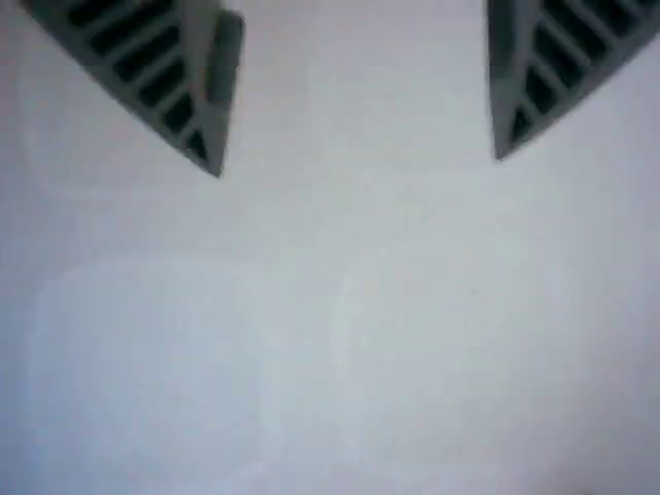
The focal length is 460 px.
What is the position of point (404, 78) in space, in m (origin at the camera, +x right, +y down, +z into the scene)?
(0.041, -0.092, 0.255)

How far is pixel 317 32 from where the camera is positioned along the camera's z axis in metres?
0.256

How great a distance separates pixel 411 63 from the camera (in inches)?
10.02

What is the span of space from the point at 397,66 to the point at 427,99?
24mm

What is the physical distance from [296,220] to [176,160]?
7.6 centimetres

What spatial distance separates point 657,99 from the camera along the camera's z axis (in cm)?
24.7

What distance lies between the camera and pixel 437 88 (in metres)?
0.255

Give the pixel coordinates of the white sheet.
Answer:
[330, 341]

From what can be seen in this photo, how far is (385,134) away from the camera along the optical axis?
0.850ft

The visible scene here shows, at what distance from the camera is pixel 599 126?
25.1 cm

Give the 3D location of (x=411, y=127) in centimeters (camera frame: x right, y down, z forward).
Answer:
(4.6, -6.6, 25.8)

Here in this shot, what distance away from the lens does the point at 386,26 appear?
0.831 ft

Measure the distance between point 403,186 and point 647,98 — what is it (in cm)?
13.5

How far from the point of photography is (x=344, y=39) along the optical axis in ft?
0.838
